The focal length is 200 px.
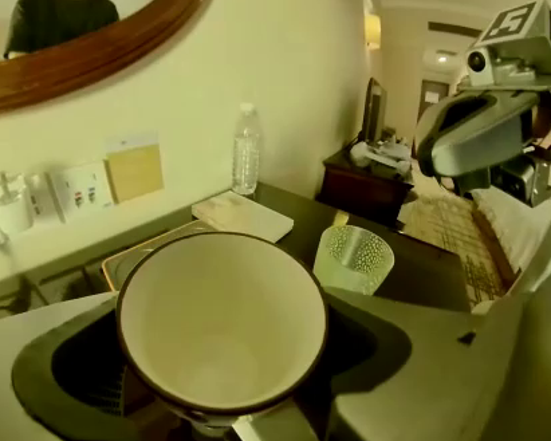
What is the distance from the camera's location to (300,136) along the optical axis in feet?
2.714

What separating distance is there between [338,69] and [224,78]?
3.188 ft

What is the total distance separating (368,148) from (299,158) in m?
0.491

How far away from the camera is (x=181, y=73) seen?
0.290 metres

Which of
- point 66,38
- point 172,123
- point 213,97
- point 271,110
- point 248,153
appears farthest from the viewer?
point 271,110

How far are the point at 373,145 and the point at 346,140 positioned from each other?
426 mm

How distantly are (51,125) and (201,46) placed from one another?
324 mm

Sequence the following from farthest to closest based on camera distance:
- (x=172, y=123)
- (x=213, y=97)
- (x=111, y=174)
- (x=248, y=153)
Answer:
(x=248, y=153)
(x=213, y=97)
(x=172, y=123)
(x=111, y=174)

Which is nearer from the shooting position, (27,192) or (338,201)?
(27,192)

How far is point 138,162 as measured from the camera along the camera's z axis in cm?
29.2

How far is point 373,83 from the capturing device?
1.047 metres

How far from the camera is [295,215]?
453 millimetres

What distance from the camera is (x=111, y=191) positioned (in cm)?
26.8

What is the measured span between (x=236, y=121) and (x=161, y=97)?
21.7 centimetres

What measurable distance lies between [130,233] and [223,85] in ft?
1.265

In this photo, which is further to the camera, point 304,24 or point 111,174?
point 304,24

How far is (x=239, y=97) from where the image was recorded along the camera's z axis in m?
0.444

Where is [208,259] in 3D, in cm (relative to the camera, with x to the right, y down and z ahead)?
(-3.4, 2.1, 10.1)

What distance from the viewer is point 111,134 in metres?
0.232

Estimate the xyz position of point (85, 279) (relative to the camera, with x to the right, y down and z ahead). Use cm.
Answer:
(-26.2, 9.9, 20.7)

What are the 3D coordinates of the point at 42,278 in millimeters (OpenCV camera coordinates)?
(-367, 118, 192)

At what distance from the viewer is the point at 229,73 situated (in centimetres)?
38.8

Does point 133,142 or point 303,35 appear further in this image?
point 303,35
